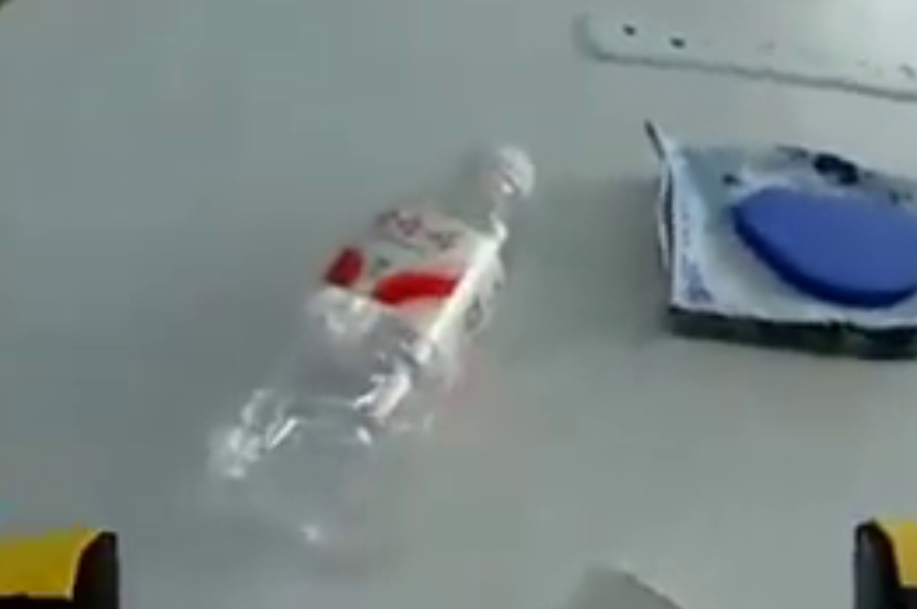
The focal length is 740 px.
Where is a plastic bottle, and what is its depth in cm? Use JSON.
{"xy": [400, 306], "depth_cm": 22.8}
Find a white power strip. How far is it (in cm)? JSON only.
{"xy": [610, 36], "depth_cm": 48.0}
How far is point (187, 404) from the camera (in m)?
0.252
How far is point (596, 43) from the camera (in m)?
0.469
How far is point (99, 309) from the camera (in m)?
0.279
